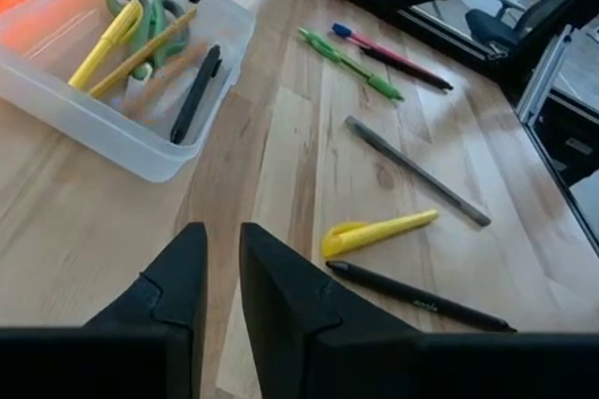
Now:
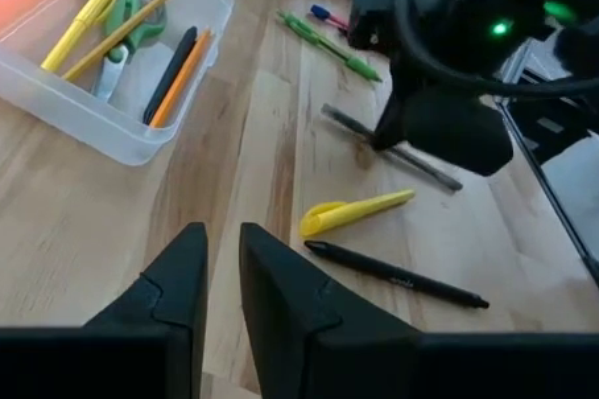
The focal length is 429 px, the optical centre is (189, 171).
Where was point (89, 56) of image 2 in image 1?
[114, 73]
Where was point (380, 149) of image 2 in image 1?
[403, 169]
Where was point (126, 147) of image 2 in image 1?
[149, 163]
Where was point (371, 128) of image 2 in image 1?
[393, 146]
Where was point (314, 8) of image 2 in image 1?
[336, 26]
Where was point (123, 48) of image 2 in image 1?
[147, 65]
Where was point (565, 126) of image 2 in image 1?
[594, 147]
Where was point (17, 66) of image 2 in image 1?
[46, 83]
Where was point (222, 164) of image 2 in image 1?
[243, 181]
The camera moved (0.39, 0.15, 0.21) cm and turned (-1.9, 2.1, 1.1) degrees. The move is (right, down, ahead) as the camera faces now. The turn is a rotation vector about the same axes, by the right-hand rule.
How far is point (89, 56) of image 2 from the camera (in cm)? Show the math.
In image 1: (114, 73)
Lens distortion: small
Without the rotation = (114, 73) rotated by (1.9, -2.1, -1.1) degrees = (95, 59)
Parallax in x = 95 - 89 = 6 px, too small to triangulate
Depth ≈ 27.4 cm
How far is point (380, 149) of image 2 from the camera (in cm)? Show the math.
In image 1: (403, 169)
Lens distortion: small
Without the rotation = (403, 169) rotated by (1.9, -2.1, -1.1) degrees = (384, 151)
Parallax in x = 384 - 380 = 4 px, too small to triangulate
Depth ≈ 38.1 cm
